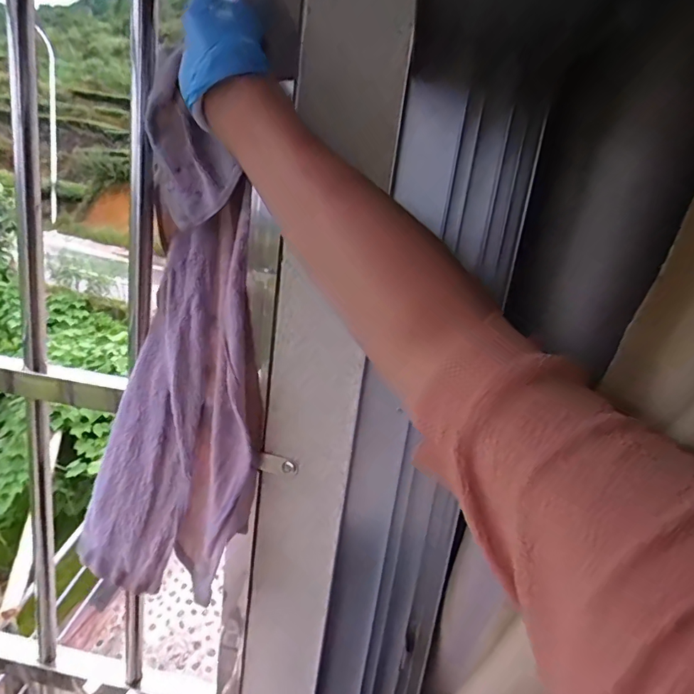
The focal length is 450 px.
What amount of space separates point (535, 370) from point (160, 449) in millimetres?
381

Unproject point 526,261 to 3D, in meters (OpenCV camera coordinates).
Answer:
(0.143, -0.068, 0.362)

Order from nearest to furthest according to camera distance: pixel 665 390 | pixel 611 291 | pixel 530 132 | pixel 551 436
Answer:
pixel 551 436, pixel 665 390, pixel 611 291, pixel 530 132

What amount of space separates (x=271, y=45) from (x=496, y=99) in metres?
0.188

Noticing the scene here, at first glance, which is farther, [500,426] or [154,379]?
[154,379]

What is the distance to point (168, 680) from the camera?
1.912ft

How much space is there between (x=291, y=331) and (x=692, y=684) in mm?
353

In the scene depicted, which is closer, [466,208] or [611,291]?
[611,291]

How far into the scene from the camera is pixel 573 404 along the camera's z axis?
0.209 m

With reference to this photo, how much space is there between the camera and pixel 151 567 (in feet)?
1.502

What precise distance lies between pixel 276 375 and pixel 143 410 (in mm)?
141

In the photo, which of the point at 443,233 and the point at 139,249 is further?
the point at 139,249

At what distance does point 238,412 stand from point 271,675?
0.339 meters

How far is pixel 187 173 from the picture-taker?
1.378 feet

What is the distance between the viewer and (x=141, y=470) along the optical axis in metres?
0.460

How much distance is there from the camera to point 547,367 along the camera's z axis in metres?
0.223

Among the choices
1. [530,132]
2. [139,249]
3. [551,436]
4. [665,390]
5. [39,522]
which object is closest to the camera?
[551,436]

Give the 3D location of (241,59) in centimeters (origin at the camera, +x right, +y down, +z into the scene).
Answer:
(-7.1, -19.4, 30.6)

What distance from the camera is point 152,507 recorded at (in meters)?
0.465

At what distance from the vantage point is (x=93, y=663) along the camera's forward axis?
0.589 meters

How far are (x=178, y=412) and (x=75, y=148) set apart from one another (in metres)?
0.400

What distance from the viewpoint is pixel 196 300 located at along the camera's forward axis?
1.476ft

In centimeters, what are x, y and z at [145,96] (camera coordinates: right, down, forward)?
(-17.9, -22.2, 40.3)
